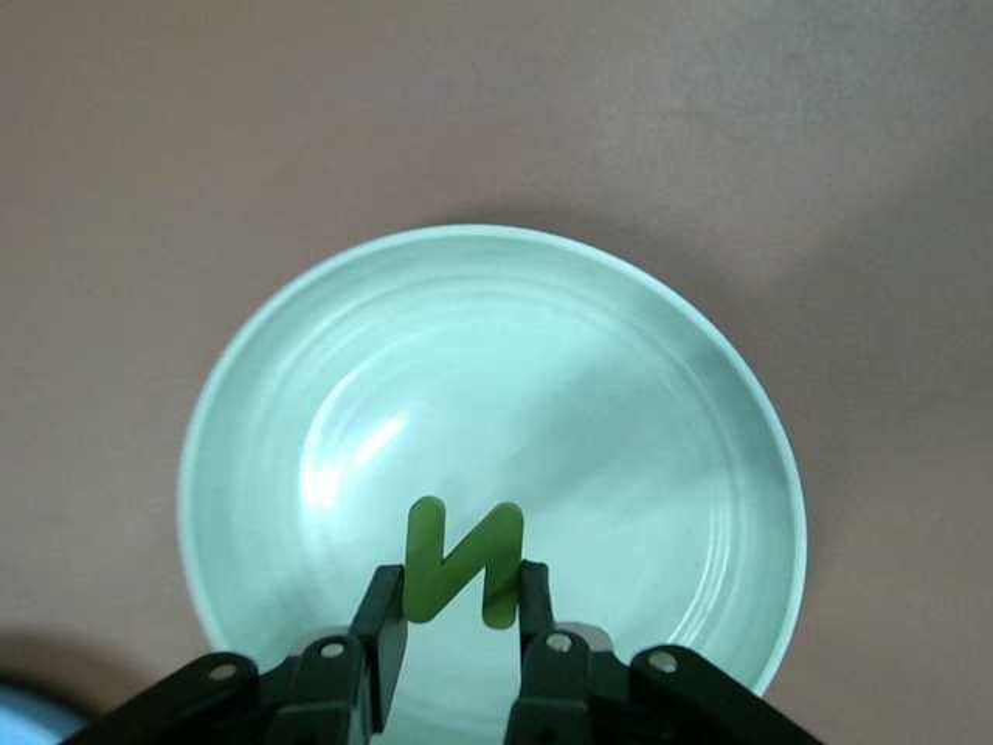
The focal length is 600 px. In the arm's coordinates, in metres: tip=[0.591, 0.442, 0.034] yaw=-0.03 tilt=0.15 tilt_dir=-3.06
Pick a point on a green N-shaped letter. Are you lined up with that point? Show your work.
Green N-shaped letter: pixel (463, 564)
Going straight down, the gripper lands at: (460, 593)
Offset right in the picture: about 0.004 m
Offset up in the picture: about 0.015 m
Picture right, in the arm's axes = (cos(yaw), sin(yaw)) = (cos(-0.03), sin(-0.03)) = (1.000, -0.030)
Picture up, in the arm's axes = (-sin(yaw), cos(yaw)) = (0.030, 1.000)
Move = offset right * picture right + offset up * picture up = 0.004 * (1.000, -0.030) + 0.015 * (0.030, 1.000) = (0.004, 0.015) m
Goal = tip + move = (0.591, 0.442) + (0.004, 0.015) = (0.595, 0.457) m
Length of the move = sqrt(0.004^2 + 0.015^2) = 0.016 m
Lined up (within 0.02 m)? 0.016 < 0.02, so yes
